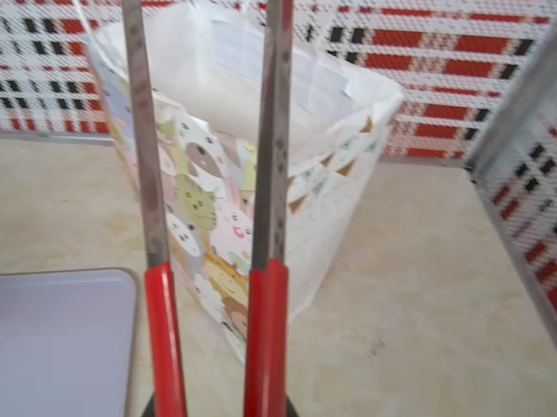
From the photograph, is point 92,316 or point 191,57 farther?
point 92,316

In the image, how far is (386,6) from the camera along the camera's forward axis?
499mm

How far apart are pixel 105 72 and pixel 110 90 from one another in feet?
0.049

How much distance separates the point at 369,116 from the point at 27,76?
0.611m

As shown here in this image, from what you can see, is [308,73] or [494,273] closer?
[308,73]

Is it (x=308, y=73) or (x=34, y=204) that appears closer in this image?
(x=308, y=73)

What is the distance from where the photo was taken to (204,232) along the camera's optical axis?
0.260 meters

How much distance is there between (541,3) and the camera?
505mm

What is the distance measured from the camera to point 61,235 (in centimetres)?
43.1

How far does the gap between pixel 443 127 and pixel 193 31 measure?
0.478 metres

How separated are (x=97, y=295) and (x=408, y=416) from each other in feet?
1.198

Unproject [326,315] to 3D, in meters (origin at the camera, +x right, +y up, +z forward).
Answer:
(0.054, -0.121, 0.418)

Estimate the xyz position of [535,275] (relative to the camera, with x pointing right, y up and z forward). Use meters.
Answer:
(0.363, -0.092, 0.560)

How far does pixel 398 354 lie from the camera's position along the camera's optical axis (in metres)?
0.402

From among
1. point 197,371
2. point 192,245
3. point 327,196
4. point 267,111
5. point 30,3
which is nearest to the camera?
point 267,111

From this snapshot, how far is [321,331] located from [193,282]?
6.38 inches

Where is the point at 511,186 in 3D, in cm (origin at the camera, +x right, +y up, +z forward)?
(36.6, 3.2, 61.8)

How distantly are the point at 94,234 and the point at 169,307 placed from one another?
1.482 ft

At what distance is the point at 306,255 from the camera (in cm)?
29.6

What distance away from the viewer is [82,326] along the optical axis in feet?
1.174

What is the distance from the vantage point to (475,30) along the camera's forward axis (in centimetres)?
52.6

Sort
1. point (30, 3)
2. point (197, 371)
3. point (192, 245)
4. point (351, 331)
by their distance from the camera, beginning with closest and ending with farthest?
point (192, 245)
point (197, 371)
point (351, 331)
point (30, 3)

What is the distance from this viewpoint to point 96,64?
249 millimetres
